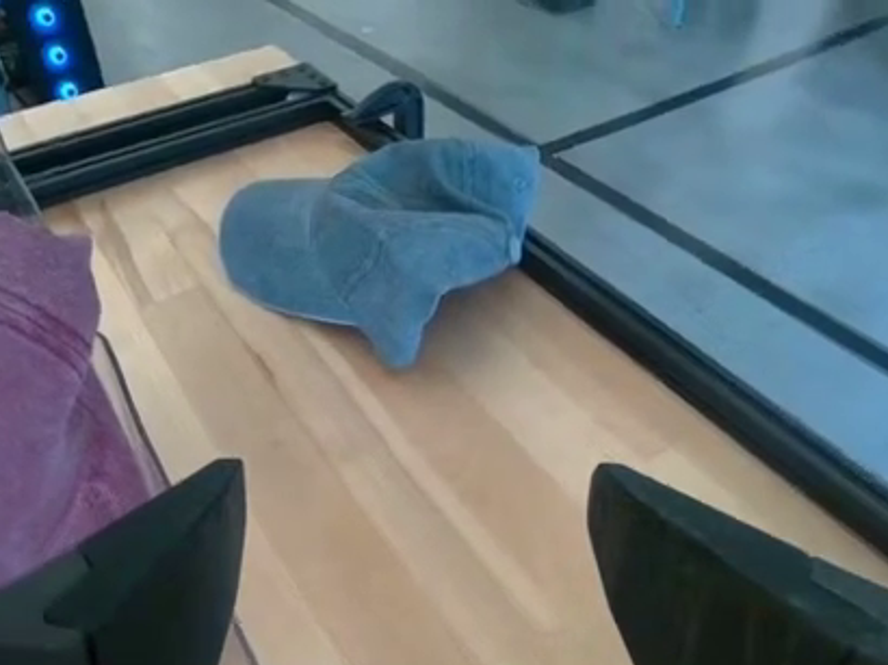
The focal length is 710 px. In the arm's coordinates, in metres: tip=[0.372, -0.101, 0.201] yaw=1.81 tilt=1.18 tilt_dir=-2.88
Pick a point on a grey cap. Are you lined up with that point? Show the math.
Grey cap: pixel (351, 245)
Spot straight below the gripper: below the image
Error right in the image ≈ -0.020 m
Error up in the image ≈ 0.288 m
Image right, in the arm's axes = (cos(yaw), sin(yaw)) = (cos(1.81), sin(1.81)) = (-0.237, 0.972)
Image up, in the arm's axes = (-sin(yaw), cos(yaw)) = (-0.972, -0.237)
Move = error right * image right + error up * image up = -0.020 * (-0.237, 0.972) + 0.288 * (-0.972, -0.237) = (-0.275, -0.088) m
Goal = tip + move = (0.372, -0.101) + (-0.275, -0.088) = (0.097, -0.189) m
Distance to move = sqrt((-0.275)^2 + (-0.088)^2) = 0.289 m
Lined up (within 0.02 m)? 0.289 >= 0.02, so no
